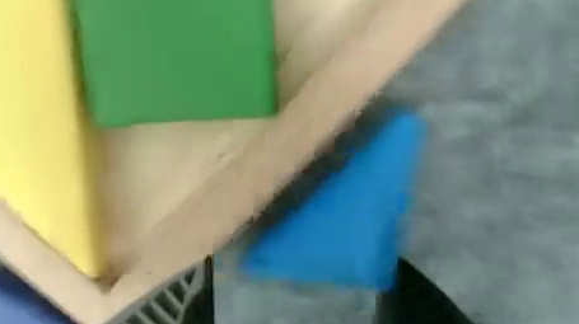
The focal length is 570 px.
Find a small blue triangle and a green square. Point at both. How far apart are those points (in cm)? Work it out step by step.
Small blue triangle: pixel (344, 212), depth: about 11.3 cm
Green square: pixel (173, 15), depth: about 10.5 cm
Offset across the image: about 4.9 cm
Depth offset = 11.3 - 10.5 = 0.8 cm
Total distance = sqrt(offset across the image^2 + depth offset^2) = sqrt(4.9^2 + 0.8^2) = 5.0 cm
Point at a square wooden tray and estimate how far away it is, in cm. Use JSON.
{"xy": [376, 79], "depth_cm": 10.9}
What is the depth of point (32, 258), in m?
0.12
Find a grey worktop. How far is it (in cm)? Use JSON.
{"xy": [554, 142], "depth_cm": 11.7}
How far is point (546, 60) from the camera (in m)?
0.11
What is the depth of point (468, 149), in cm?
11.9
